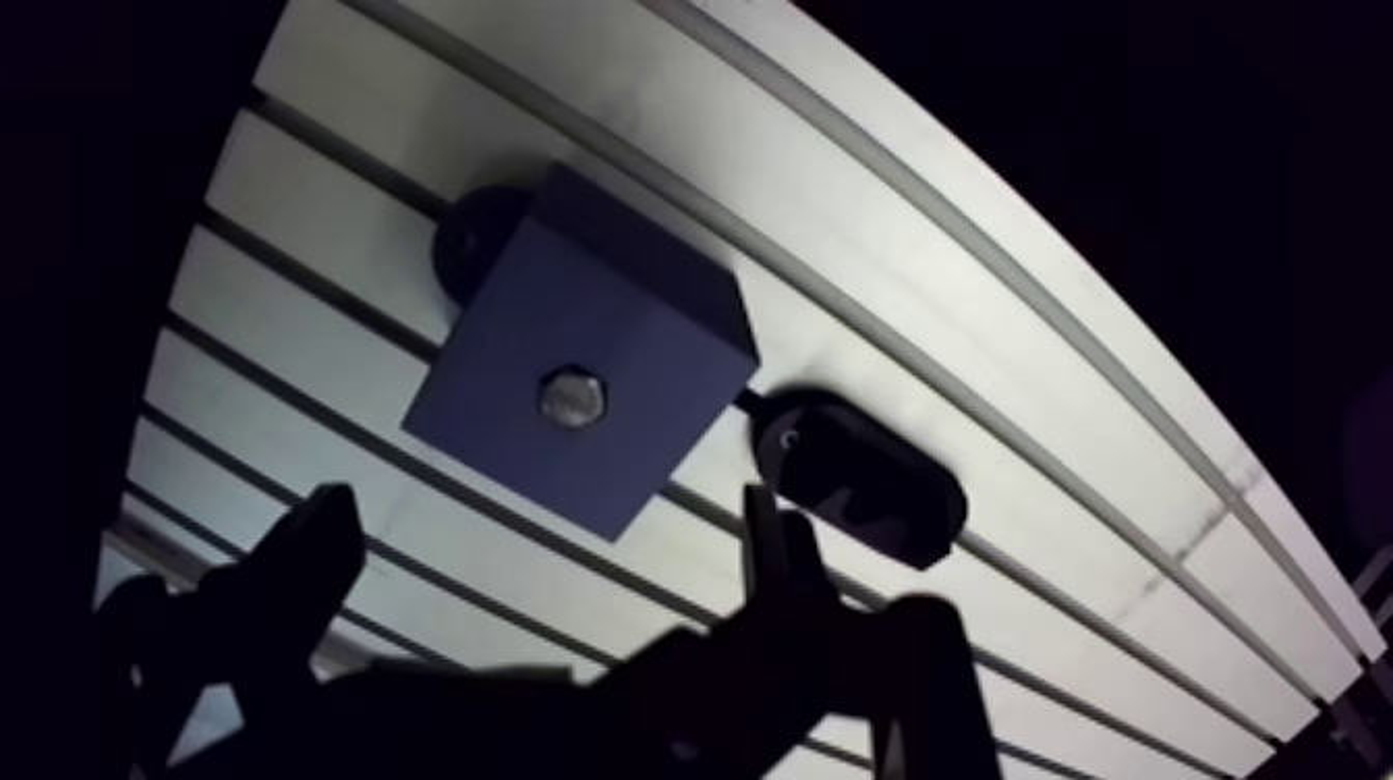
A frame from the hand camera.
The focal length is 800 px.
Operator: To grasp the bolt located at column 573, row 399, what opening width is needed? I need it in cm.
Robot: roughly 1.8 cm
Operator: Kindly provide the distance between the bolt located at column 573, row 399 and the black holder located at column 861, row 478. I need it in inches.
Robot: Straight line: 4.7 in.
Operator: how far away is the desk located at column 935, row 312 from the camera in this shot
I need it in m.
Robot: About 0.285 m.
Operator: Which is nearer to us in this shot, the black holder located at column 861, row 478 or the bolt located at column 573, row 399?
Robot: It's the bolt.
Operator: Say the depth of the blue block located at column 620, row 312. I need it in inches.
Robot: About 8.1 in from the camera.
